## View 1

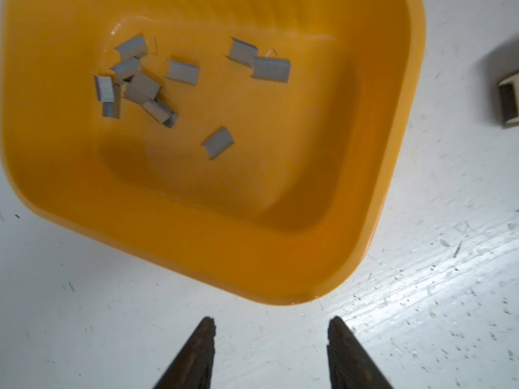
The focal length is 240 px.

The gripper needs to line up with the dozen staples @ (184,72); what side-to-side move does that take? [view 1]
6.4cm to the left
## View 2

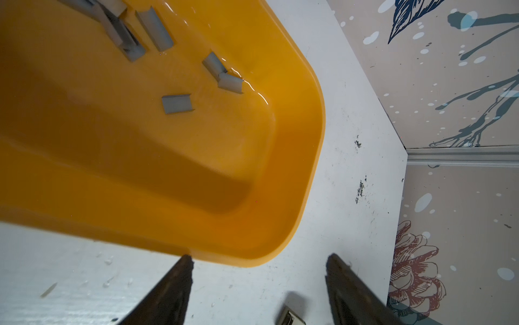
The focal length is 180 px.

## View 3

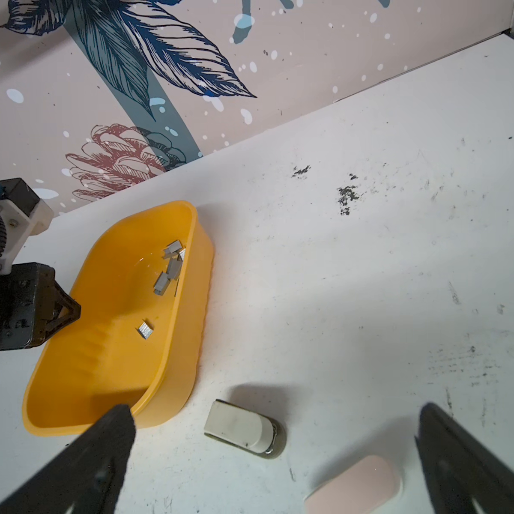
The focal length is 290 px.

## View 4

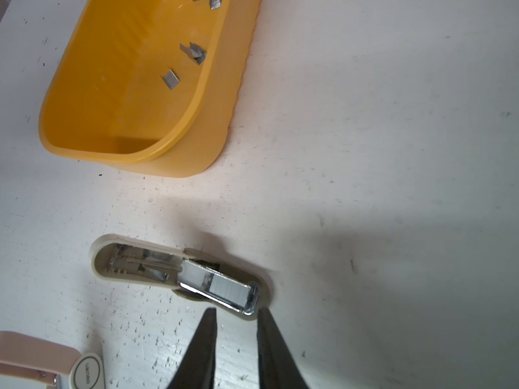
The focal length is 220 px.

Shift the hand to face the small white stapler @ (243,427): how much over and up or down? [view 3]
2.2cm to the left, 11.9cm down
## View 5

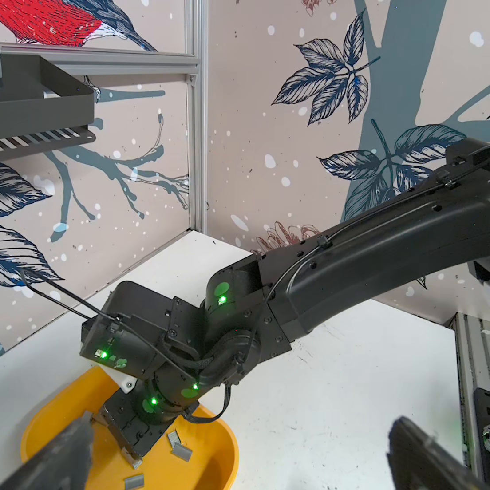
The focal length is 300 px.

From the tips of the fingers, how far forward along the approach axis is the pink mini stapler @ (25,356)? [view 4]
2.1cm
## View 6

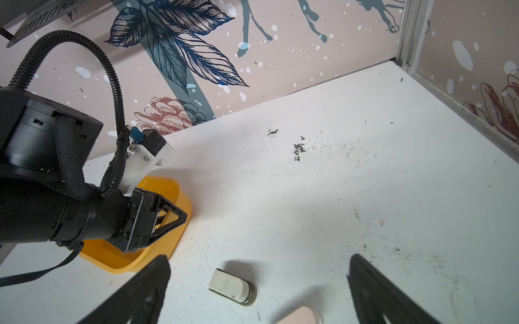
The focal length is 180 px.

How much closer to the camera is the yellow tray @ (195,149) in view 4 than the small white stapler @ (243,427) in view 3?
6.2cm
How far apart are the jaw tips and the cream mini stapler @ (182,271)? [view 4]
7.3cm
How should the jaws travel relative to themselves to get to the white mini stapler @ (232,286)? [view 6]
3.3cm to the left, 15.6cm down, 7.9cm forward
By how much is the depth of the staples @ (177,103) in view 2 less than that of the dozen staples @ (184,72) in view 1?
3.0cm
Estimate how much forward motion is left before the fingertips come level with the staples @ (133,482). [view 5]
15.9cm
